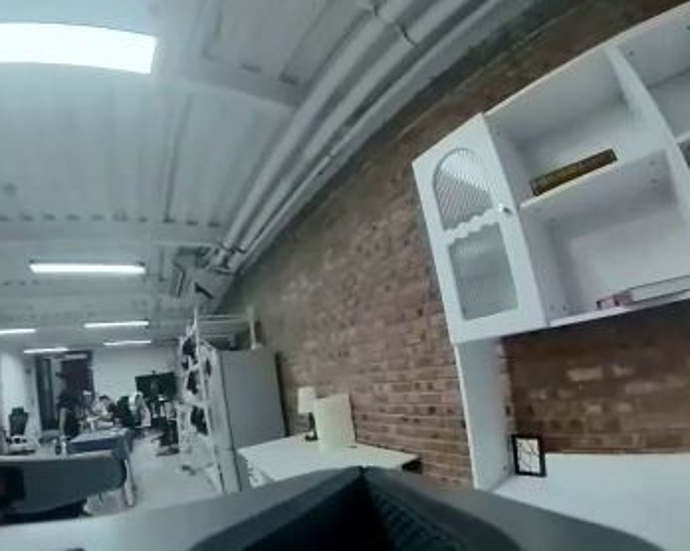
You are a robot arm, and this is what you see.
Query: Which is nearer to us in this shot, point <316, 337> or point <611, 496>?
Result: point <611, 496>
Query: Which is nearer to us in this shot, point <643, 228> or point <318, 171>?
Result: point <643, 228>
Query: Which is nearer to us in this shot, point <213, 209> or point <246, 100>?
Result: point <246, 100>
Query: From this vantage point, how far off is point <306, 106>? Answer in m.
Result: 1.49
Query: What's the length of the vector from point <643, 228> to point <611, 496>? Answer in m.
Result: 0.77
Query: Tell me how far it is between point <213, 209> and point <246, 100>. Answer in m.
Result: 1.59
